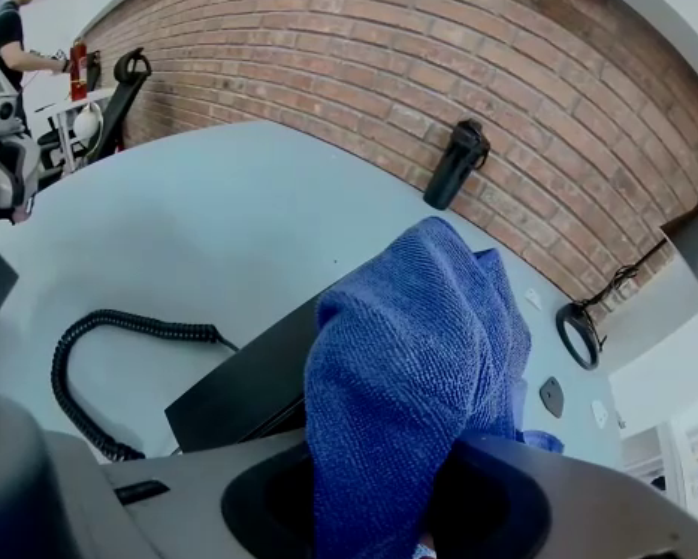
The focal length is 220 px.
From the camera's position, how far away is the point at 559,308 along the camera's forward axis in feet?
1.281

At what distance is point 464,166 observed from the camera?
431 mm

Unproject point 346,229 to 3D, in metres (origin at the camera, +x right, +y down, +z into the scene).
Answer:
(-0.005, -0.076, 0.346)

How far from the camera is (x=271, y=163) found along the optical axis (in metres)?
0.448

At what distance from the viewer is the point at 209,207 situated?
30.6 cm

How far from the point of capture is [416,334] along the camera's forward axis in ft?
0.254

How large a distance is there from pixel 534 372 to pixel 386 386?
0.321m

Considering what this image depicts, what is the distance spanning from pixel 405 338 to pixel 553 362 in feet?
1.259

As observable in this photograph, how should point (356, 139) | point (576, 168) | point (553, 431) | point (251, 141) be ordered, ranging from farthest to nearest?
point (356, 139) > point (251, 141) > point (576, 168) > point (553, 431)

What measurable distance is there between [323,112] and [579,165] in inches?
26.22

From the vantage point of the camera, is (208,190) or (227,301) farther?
(208,190)

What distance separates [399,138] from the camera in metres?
0.529

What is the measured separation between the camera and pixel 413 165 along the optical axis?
547mm

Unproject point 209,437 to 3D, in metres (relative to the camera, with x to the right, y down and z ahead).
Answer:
(-0.082, 0.084, 0.102)

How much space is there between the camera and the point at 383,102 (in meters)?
0.501

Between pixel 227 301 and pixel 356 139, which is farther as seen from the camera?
pixel 356 139

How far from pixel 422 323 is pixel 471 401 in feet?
0.119

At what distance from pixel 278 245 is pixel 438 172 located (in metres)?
0.403

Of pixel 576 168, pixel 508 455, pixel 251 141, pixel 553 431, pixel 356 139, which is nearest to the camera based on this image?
pixel 508 455

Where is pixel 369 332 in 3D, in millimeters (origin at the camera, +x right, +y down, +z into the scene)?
(7, 19, 79)

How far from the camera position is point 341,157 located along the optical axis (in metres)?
0.573

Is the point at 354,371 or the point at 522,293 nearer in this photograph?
the point at 354,371

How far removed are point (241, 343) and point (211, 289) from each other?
2.73 inches
